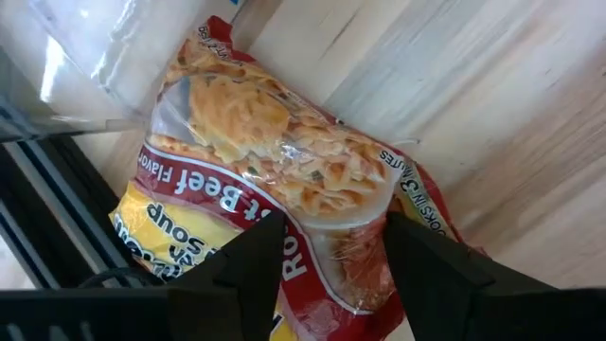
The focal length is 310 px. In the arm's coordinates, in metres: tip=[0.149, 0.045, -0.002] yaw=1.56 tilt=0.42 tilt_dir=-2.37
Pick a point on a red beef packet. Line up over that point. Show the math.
Red beef packet: at (283, 180)
Going straight down, the gripper lands at: (334, 226)
Offset right in the image ≈ -0.012 m
Offset up in the image ≈ 0.018 m
Image right, in the arm's axes = (cos(yaw), sin(yaw)) = (cos(1.56), sin(1.56)) = (0.011, 1.000)
Image up, in the arm's axes = (-sin(yaw), cos(yaw)) = (-1.000, 0.011)
Move = offset right × image right + offset up × image up = -0.012 × (0.011, 1.000) + 0.018 × (-1.000, 0.011) = (-0.018, -0.012) m
New position = tip + move = (0.149, 0.045) + (-0.018, -0.012) = (0.131, 0.033) m
Distance to move = √((-0.018)² + (-0.012)²) = 0.022 m
Already lined up (within 0.02 m)? 0.022 ≥ 0.02, so no
